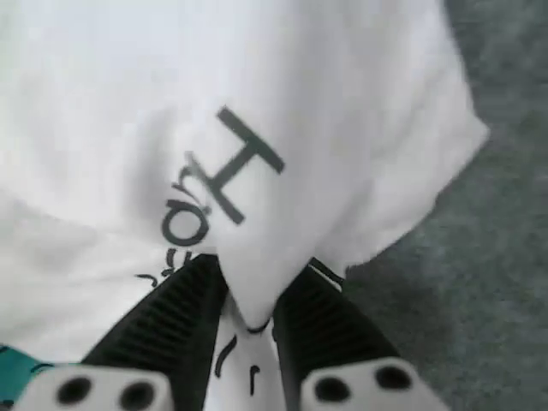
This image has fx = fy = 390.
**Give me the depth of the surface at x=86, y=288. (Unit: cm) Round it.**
18 cm

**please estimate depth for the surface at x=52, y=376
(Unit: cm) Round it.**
8 cm

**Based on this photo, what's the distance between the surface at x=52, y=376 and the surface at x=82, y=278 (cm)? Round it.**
10 cm

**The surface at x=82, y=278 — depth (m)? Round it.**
0.18 m

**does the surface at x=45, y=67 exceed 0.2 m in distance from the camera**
No

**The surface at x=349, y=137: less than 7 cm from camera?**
No

